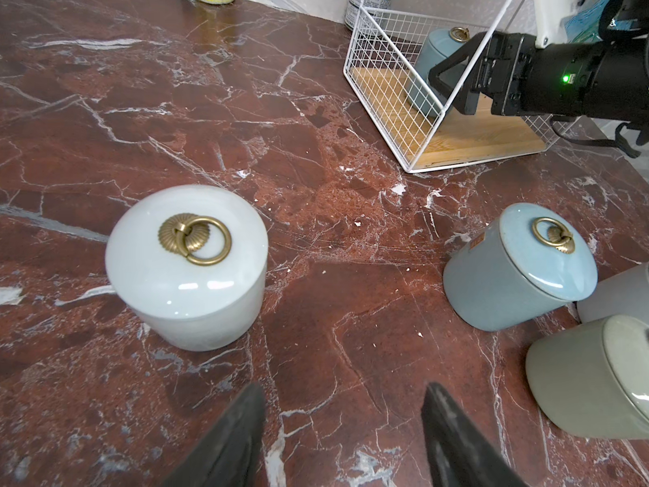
**Question:** camera to the spot at pixel <627, 443> distance pls
1: 3.3 inches
2: 8.8 inches
3: 5.4 inches
**Answer:** 2

**Question:** What's the depth of the spot at pixel <108, 299> in this frame?
1: 7.8 inches
2: 11.2 inches
**Answer:** 1

**Question:** Report the depth value at the spot at pixel <422, 233>.
1: 41.9 inches
2: 6.0 inches
3: 11.4 inches
4: 21.9 inches
**Answer:** 3

